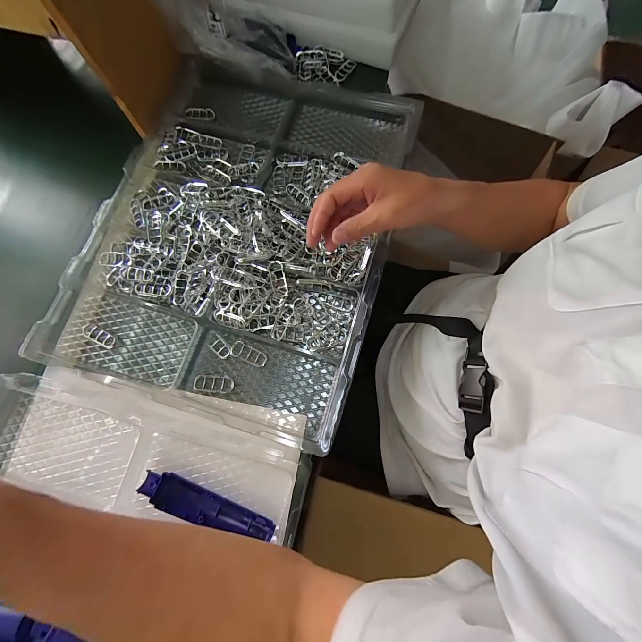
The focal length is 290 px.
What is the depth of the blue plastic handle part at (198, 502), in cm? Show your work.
Opposite edges: (144, 480), (270, 541)
Real span: about 16.8 cm
Span in pixels = sqrt((270 - 144)^2 + (541 - 480)^2) = 140 px
Depth = focal length * real span / span in pixels = 290 * 16.8 / 140 = 34.8 cm
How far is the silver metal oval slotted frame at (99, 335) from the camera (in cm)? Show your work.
Opposite edges: (84, 327), (115, 346)
Real span: about 5.0 cm
Span in pixels = sqrt((115 - 84)^2 + (346 - 327)^2) = 36 px
Depth = focal length * real span / span in pixels = 290 * 5.0 / 36 = 40.3 cm
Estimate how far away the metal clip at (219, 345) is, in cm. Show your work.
Opposite edges: (214, 337), (231, 354)
Real span: about 3.4 cm
Span in pixels = sqrt((231 - 214)^2 + (354 - 337)^2) = 24 px
Depth = focal length * real span / span in pixels = 290 * 3.4 / 24 = 41.1 cm
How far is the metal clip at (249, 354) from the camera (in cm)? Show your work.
Opposite edges: (231, 346), (266, 362)
Real span: about 5.4 cm
Span in pixels = sqrt((266 - 231)^2 + (362 - 346)^2) = 38 px
Depth = focal length * real span / span in pixels = 290 * 5.4 / 38 = 41.2 cm
